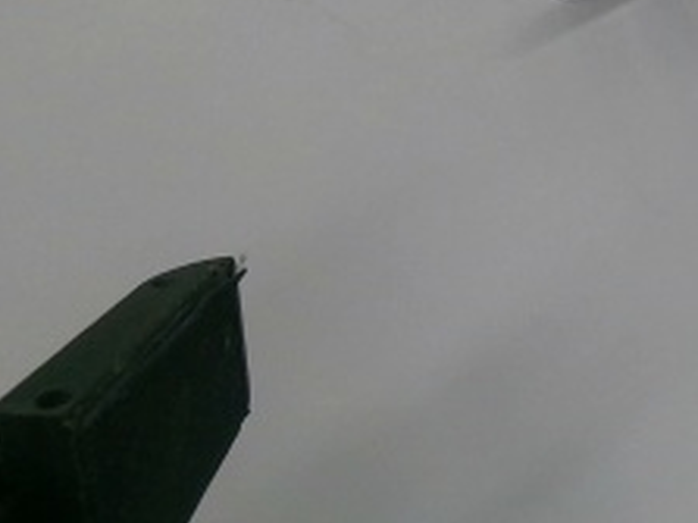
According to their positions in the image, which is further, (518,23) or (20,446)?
(518,23)

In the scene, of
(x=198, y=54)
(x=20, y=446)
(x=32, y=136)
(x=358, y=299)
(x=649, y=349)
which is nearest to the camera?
(x=20, y=446)

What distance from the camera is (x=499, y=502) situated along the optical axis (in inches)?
7.05

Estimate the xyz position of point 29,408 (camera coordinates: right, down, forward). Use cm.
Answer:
(-2.8, 1.3, 6.6)

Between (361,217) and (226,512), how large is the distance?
107 mm

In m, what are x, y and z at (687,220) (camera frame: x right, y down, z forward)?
(0.121, -0.014, 0.227)

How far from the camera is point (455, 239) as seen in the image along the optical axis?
0.770 feet

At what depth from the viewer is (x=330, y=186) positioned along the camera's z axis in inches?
10.11

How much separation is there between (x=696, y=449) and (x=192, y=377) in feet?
0.511

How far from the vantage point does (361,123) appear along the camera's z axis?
27.6cm

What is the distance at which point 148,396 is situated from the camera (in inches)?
2.94

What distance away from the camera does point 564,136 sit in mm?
259

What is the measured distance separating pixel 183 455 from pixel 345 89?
23.0 centimetres

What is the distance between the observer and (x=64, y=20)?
0.340m

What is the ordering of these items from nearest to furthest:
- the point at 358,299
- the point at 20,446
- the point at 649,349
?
the point at 20,446
the point at 649,349
the point at 358,299

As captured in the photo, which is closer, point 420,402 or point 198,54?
point 420,402

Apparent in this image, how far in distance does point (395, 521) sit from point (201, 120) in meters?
0.179

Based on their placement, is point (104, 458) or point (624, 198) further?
point (624, 198)

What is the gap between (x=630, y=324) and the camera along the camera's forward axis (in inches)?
8.10

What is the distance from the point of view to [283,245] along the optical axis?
0.795ft

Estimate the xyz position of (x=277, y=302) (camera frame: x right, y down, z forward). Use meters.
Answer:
(-0.022, 0.013, 0.229)

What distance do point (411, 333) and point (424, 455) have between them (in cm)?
4.0

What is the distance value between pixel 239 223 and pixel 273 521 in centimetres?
10.7
